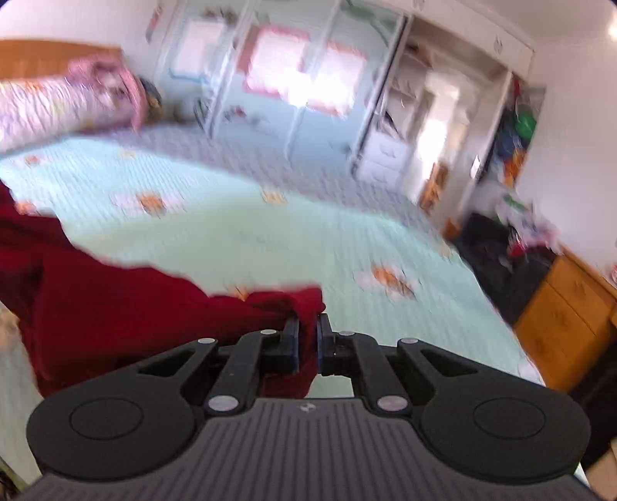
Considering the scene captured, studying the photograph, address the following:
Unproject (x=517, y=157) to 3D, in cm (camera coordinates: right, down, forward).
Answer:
(178.1, -81.5, 190.8)

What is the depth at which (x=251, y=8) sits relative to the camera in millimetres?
1723

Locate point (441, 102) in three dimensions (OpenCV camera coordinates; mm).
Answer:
(1428, -1637, 2602)

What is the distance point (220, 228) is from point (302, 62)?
204.8cm

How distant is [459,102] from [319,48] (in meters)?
1.705

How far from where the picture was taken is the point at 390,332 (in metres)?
0.422

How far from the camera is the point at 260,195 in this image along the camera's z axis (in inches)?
31.75

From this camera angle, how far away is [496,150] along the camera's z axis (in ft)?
6.843

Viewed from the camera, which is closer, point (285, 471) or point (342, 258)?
point (285, 471)

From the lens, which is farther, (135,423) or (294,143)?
(294,143)

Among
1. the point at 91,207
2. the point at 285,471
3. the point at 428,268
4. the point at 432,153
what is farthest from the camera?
the point at 432,153

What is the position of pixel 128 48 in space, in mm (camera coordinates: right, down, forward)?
(-1361, -1516, 1402)

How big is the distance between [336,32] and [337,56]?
22.0 cm

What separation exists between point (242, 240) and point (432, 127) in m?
2.997

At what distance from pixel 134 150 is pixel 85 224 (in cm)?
61.5

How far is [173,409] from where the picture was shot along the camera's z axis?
5.1cm

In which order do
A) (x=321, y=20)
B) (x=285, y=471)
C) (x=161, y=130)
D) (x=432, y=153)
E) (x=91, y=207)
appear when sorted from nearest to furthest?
1. (x=285, y=471)
2. (x=91, y=207)
3. (x=161, y=130)
4. (x=321, y=20)
5. (x=432, y=153)

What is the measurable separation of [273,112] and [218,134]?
513mm

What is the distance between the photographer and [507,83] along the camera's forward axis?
68.35 inches

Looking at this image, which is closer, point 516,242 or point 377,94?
point 516,242

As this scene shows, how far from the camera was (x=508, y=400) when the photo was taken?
49 mm

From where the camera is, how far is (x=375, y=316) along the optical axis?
1.477ft

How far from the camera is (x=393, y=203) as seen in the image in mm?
1236
